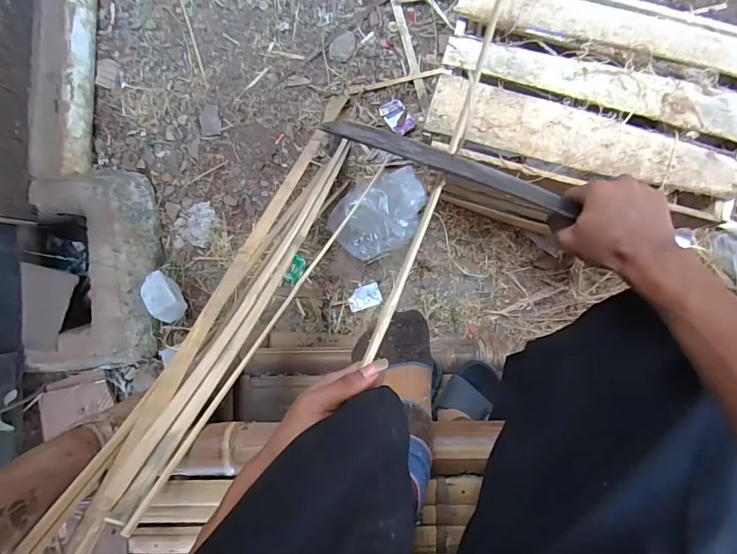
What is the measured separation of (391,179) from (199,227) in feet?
1.902

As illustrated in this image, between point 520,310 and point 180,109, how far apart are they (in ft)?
3.715

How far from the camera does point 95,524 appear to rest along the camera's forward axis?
0.403 metres

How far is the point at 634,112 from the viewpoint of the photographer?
692 millimetres

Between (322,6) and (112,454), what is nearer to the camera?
(112,454)

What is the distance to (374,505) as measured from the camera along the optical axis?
26.5 centimetres

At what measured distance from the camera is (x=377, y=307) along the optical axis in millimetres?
1130

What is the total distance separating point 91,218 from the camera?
112.5cm

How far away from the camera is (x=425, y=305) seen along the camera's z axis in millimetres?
1118

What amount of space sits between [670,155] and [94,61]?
1.488m

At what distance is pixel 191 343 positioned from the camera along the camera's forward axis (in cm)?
56.5

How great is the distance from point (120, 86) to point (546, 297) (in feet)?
4.512

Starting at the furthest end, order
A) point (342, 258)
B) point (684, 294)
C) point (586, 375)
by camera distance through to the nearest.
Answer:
point (342, 258) → point (586, 375) → point (684, 294)

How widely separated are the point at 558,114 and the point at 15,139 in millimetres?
1343

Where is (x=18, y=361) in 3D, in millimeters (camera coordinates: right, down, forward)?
(-968, 234, 1150)

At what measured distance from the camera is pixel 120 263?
3.731 ft

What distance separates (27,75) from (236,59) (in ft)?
1.840

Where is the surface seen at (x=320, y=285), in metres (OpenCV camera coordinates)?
(-0.132, 0.024, 1.152)

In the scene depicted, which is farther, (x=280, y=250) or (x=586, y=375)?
(x=280, y=250)

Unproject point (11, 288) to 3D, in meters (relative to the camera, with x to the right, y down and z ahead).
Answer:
(-0.974, 0.031, 1.137)

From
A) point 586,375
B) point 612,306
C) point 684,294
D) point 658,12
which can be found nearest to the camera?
point 684,294

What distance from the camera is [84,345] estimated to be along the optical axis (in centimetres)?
115.7
